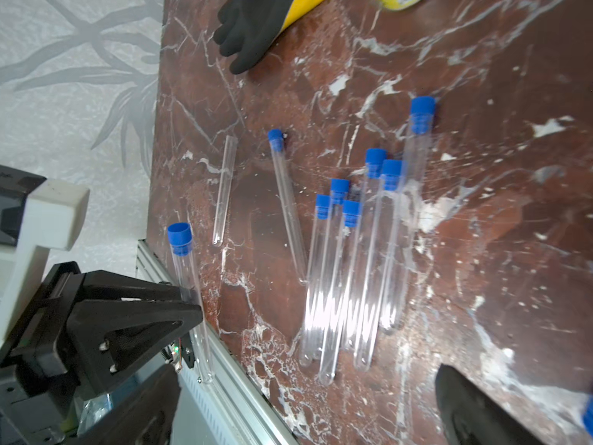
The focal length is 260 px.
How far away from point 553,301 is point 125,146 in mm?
790

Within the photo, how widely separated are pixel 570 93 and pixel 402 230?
11.1cm

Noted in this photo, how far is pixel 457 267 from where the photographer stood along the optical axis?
0.168 metres

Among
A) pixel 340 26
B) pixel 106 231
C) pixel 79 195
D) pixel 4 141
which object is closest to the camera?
pixel 79 195

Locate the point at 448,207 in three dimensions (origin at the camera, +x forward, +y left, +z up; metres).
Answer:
(0.172, -0.103, 0.009)

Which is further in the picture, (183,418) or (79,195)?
(183,418)

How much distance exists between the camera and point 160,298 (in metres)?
0.210

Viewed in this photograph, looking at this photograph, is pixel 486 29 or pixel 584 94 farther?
pixel 486 29

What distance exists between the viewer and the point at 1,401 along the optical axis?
5.43 inches

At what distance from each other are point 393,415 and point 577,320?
0.447ft

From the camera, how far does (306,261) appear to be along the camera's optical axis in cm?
26.7

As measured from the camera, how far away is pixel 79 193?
0.516 feet

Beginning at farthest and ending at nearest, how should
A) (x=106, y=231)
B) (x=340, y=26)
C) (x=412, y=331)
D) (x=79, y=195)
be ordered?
1. (x=106, y=231)
2. (x=340, y=26)
3. (x=412, y=331)
4. (x=79, y=195)

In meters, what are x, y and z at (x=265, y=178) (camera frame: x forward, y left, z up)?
(0.319, 0.038, 0.050)

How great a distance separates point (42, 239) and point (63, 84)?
1.991 ft

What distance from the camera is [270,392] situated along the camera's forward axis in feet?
1.016

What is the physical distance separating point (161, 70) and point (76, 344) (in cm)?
59.5

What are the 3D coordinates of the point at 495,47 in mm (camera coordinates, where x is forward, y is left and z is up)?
(155, -121, 98)

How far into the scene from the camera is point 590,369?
0.411 ft

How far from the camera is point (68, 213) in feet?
0.474

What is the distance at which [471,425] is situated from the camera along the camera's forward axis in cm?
7.2

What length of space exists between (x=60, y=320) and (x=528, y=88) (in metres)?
0.302
